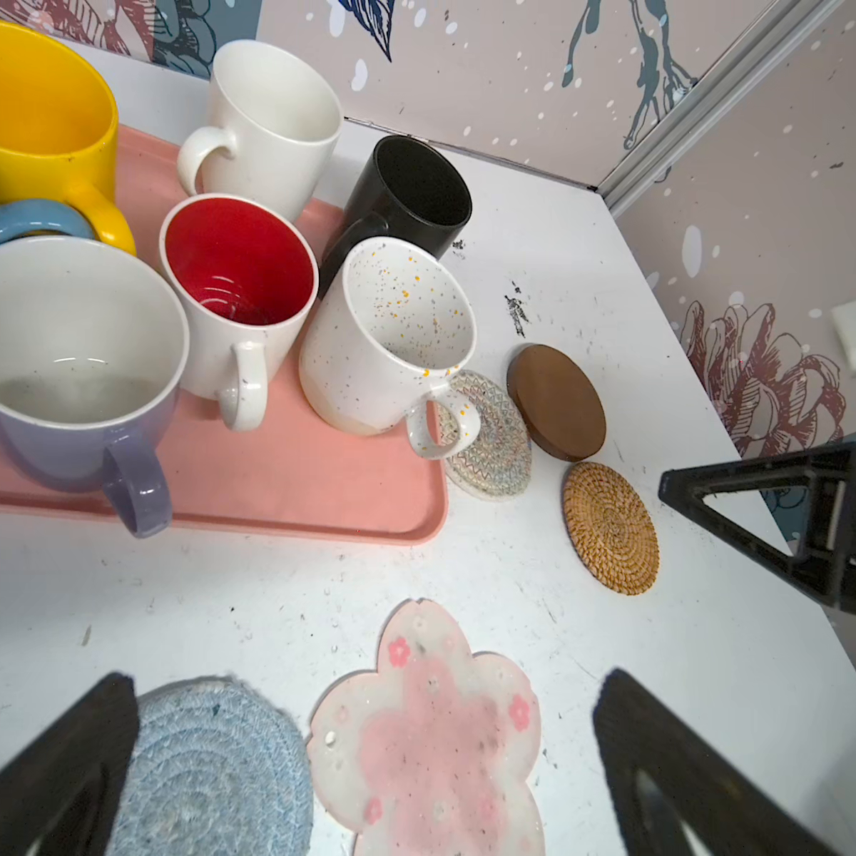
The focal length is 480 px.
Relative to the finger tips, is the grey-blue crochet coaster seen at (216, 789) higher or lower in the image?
Lower.
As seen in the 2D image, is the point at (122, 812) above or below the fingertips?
Below.
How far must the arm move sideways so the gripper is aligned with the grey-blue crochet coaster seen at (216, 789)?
Left by 2.6 inches.
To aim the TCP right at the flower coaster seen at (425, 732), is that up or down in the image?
Down.
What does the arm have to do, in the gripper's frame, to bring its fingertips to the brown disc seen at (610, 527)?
Right by 8.5 inches, then down by 6.9 inches, then forward by 10.4 inches.
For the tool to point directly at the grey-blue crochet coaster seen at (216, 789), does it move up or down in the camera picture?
Down.
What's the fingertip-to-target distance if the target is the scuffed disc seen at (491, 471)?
11.9 inches.
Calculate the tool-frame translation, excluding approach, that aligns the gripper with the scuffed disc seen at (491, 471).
Right by 4.1 inches, then down by 4.6 inches.
